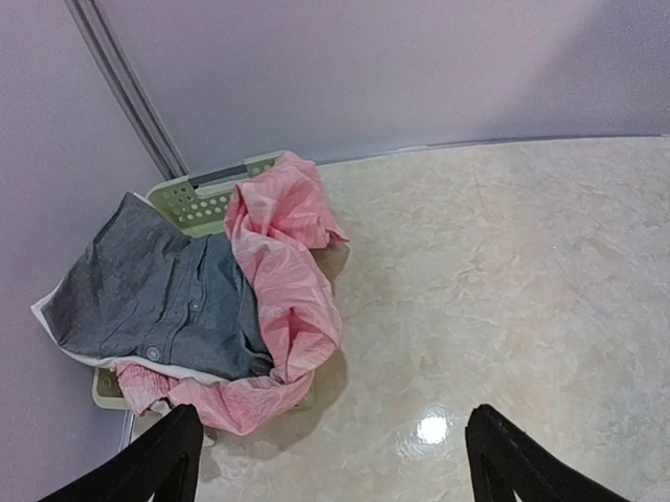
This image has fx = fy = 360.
| the button at pixel (152,352) sideways distance from gripper | left: 147 millimeters |
| range to the button at pixel (152,352) | 254 millimeters |
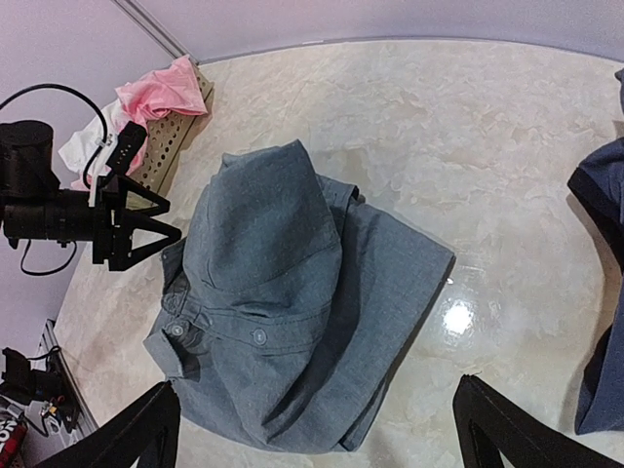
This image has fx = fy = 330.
| the button at pixel (258,333) sideways distance from gripper | left: 40 millimeters |
| range to the button at pixel (258,333) | 232 millimeters |
